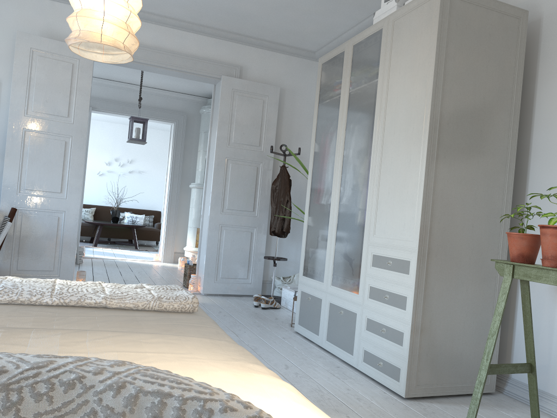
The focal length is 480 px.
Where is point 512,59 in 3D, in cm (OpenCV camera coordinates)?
(131, -89, 270)

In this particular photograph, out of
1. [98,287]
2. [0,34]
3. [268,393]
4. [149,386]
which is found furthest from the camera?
[0,34]

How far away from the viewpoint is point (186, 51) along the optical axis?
5055 mm

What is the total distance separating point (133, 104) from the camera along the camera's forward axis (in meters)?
7.77

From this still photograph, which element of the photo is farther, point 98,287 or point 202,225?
point 202,225

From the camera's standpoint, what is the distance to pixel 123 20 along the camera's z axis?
2271mm

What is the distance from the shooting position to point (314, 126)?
381cm

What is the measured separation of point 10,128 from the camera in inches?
170

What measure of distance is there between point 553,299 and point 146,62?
4.15 metres

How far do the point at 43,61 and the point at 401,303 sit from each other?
12.7ft

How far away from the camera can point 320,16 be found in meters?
4.54

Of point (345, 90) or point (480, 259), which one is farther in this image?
point (345, 90)

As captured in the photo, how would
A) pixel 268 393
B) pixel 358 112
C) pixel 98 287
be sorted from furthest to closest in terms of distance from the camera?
pixel 358 112 > pixel 98 287 > pixel 268 393

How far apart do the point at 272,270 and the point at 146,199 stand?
7.09 m

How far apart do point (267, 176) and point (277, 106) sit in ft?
2.55

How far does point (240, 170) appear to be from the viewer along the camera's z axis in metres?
5.23

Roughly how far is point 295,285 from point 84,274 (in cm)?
219

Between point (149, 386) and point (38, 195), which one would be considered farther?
point (38, 195)

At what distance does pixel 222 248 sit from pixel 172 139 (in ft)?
11.5

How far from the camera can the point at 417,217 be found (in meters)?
2.52

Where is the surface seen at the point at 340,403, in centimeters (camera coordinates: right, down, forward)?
(30, 91, 237)

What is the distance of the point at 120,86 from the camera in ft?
25.0

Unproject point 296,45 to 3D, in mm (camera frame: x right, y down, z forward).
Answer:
(197, -1912, 5369)
